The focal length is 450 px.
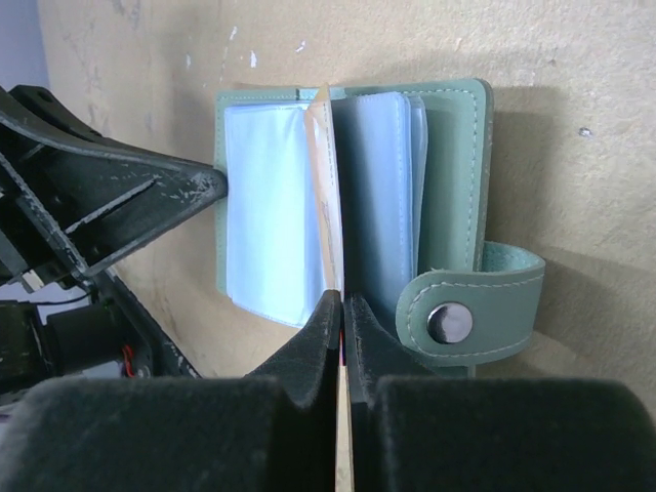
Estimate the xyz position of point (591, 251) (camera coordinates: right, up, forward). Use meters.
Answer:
(0.066, -0.001, 0.107)

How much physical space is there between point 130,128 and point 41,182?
154 millimetres

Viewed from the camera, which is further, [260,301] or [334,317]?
[260,301]

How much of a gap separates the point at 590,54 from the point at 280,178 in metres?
0.114

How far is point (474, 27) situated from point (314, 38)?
7.1 centimetres

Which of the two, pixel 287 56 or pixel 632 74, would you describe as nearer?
pixel 632 74

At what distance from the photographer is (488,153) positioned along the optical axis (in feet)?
0.338

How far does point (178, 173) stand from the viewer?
8.56 inches

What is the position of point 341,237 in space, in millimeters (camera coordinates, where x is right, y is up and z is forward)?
(4, 2, 129)

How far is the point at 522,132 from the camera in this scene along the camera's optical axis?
11.6 cm

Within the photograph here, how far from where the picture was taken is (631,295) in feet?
0.335

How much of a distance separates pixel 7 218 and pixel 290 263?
13.9 cm

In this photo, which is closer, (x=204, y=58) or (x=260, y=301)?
(x=260, y=301)

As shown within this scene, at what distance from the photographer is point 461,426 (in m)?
0.032

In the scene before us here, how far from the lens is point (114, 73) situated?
0.363m

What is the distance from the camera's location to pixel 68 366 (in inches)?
16.40

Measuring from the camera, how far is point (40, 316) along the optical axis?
42.9cm

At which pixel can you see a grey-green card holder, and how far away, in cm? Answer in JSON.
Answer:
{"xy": [458, 185], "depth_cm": 10.7}
